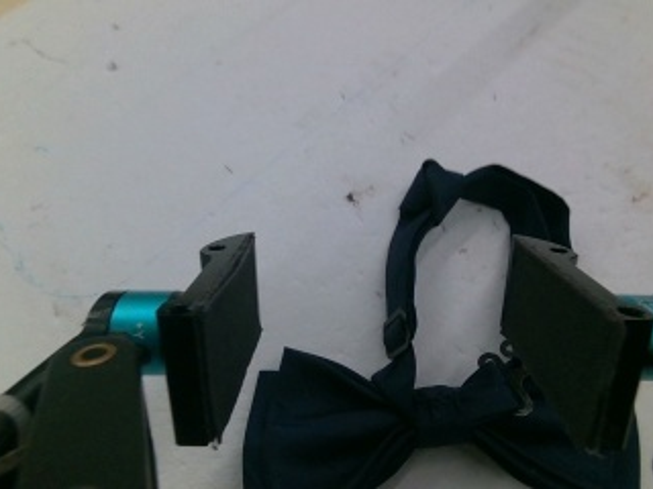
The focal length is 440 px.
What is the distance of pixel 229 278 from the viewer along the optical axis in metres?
0.09

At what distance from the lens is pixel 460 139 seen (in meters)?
0.20

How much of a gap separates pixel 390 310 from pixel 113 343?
0.11 m

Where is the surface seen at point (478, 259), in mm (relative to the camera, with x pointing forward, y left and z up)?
(171, -59, -6)

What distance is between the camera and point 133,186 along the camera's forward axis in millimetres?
203

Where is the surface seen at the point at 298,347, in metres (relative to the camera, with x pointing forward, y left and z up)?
(0.162, 0.010, -0.038)

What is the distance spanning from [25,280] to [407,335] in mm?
157

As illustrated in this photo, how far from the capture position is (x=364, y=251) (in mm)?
177

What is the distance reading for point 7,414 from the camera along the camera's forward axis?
62mm

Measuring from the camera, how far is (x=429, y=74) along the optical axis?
0.718 ft

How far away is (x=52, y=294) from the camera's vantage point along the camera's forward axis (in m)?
0.18

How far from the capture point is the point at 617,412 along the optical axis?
2.80 inches

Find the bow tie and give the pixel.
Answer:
[396,422]

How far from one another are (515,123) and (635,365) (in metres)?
0.15

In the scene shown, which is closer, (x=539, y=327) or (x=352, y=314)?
(x=539, y=327)

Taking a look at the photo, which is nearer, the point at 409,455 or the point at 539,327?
the point at 539,327

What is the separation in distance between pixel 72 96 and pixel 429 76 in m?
0.18
